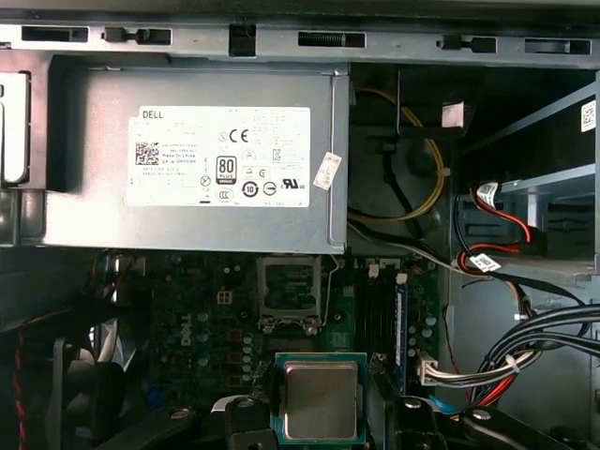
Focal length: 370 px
Question: What does the grey power-supply box measure across? In centimetres, please. Tell me briefly.
Answer: About 7.9 centimeters across.

Question: Guess the length of the grey power-supply box. In centimetres, please. Tell me briefly.
Answer: Probably 12.0 centimeters.

Question: How far is the grey power-supply box from where the picture was taken? In centimetres, please. Tell me briefly.
Answer: Roughly 15.8 centimeters from the viewpoint.

